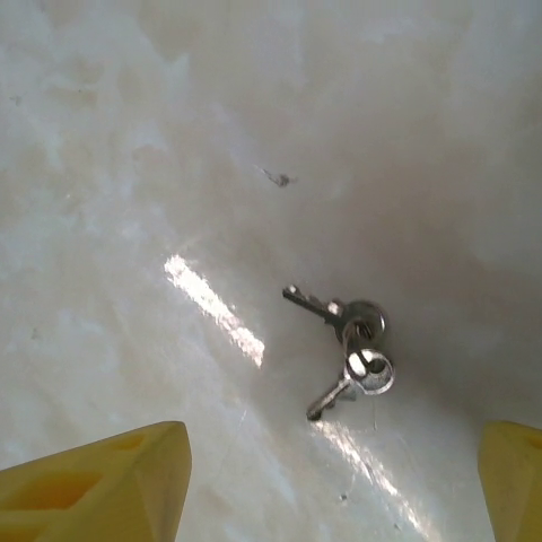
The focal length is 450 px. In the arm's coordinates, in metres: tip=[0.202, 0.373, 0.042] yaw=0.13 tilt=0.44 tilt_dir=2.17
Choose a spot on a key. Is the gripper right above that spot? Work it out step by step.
Key: pixel (338, 313)
Going straight down, the gripper lands at: (358, 393)
Error right in the image ≈ -0.005 m
Error up in the image ≈ 0.023 m
Image right, in the arm's axes = (cos(yaw), sin(yaw)) = (cos(0.13), sin(0.13)) = (0.992, 0.130)
Image up, in the arm's axes = (-sin(yaw), cos(yaw)) = (-0.130, 0.992)
Move = error right × image right + error up × image up = -0.005 × (0.992, 0.130) + 0.023 × (-0.130, 0.992) = (-0.008, 0.022) m
Target = tip + move = (0.202, 0.373) + (-0.008, 0.022) = (0.194, 0.395) m
Distance to move = √((-0.008)² + 0.022²) = 0.023 m
Lined up (within 0.02 m)? 0.023 ≥ 0.02, so no
